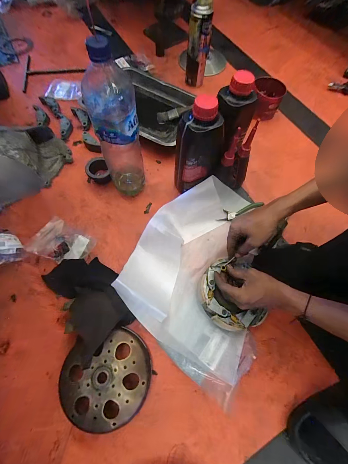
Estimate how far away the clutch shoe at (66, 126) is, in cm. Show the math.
Edges: (63, 114), (66, 142)
Actual size across the view ≈ 8.3 cm
Apparent size = √((66 - 63)² + (142 - 114)²) = 28 px
Focal length ≈ 210 px
Distance from the camera = focal length × actual size / apparent size = 210 × 8.3 / 28 = 62.3 cm
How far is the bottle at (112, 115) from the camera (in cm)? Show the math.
Edges: (86, 38), (142, 189)
Actual size across the view ≈ 33.0 cm
Apparent size = √((142 - 86)² + (189 - 38)²) = 161 px
Distance from the camera = focal length × actual size / apparent size = 210 × 33.0 / 161 = 43.0 cm
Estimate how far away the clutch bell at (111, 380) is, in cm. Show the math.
Edges: (114, 330), (113, 430)
Actual size across the view ≈ 17.6 cm
Apparent size = √((114 - 113)² + (430 - 330)²) = 100 px
Distance from the camera = focal length × actual size / apparent size = 210 × 17.6 / 100 = 37.0 cm
